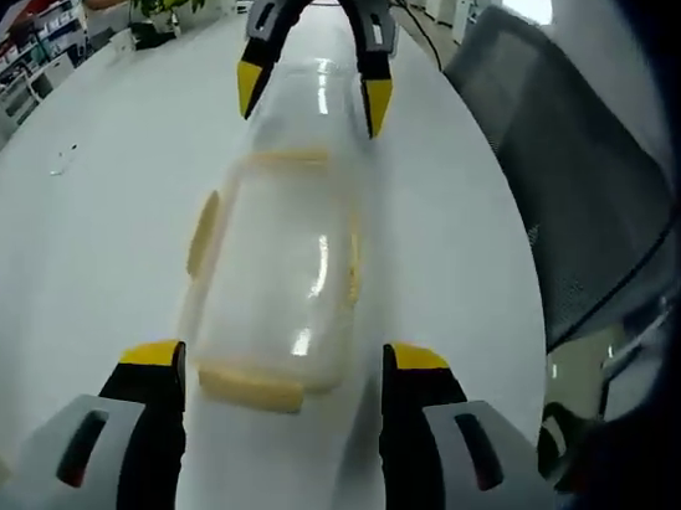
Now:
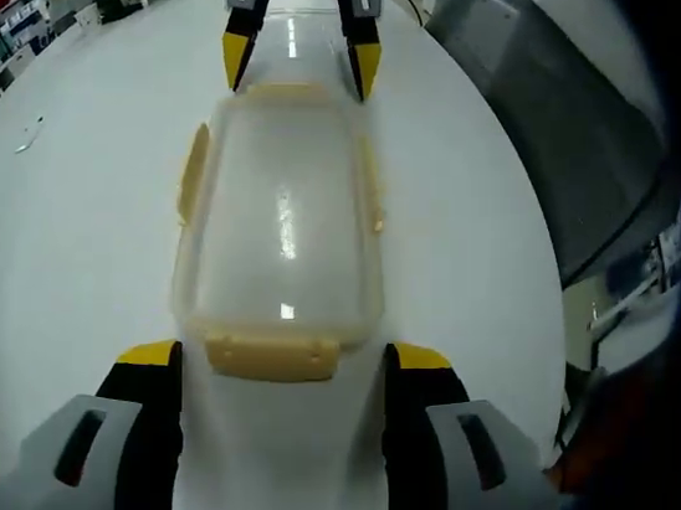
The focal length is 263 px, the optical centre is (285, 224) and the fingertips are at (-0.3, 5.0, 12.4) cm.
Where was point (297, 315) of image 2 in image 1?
[280, 357]
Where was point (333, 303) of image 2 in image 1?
[311, 350]
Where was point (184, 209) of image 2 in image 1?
[192, 269]
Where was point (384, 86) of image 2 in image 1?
[394, 124]
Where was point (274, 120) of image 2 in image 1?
[280, 181]
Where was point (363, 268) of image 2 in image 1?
[339, 323]
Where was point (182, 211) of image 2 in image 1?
[190, 271]
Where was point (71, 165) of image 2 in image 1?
[103, 197]
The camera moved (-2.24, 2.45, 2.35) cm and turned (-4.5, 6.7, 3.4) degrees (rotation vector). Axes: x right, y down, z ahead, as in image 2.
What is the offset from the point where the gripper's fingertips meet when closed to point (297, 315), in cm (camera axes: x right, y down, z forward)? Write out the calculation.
Match in image 1: (280, 357)
Lens distortion: small
Without the rotation = (280, 357) rotated by (4.5, -6.7, -3.4) degrees = (257, 334)
Shift in x = 257 − 297 = -40 px
Pixels from centre = 257 − 285 = -28 px
Depth = (focal length × move right − pixels from centre × move ahead) / shift = (263 × (-2.24) − (-28) × 2.35) / (-40) = (-589.12 − (-65.8)) / (-40) = -523.32 / (-40) = 13.1 cm
Right of the camera ≈ 0.6 cm
Down from the camera ≈ 4.7 cm
Offset = (right, down, depth) − fingertips = (0.6, 4.7, 13.1) − (-0.3, 5.0, 12.4) = (0.9, -0.3, 0.7) cm
Is that point where the fingertips would close? maybe
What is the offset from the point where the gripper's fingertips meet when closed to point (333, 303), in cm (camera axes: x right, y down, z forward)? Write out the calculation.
Match in image 1: (311, 350)
Lens distortion: small
Without the rotation = (311, 350) rotated by (4.5, -6.7, -3.4) degrees = (286, 324)
Shift in x = 286 − 333 = -47 px
Pixels from centre = 286 − 285 = 1 px
Depth = (focal length × move right − pixels from centre × move ahead) / shift = (263 × (-2.24) − 1 × 2.35) / (-47) = (-589.12 − 2.35) / (-47) = -591.47 / (-47) = 12.6 cm
Right of the camera ≈ 2.4 cm
Down from the camera ≈ 4.0 cm
Offset = (right, down, depth) − fingertips = (2.4, 4.0, 12.6) − (-0.3, 5.0, 12.4) = (2.7, -1.0, 0.2) cm
Is that point where the fingertips would close? maybe
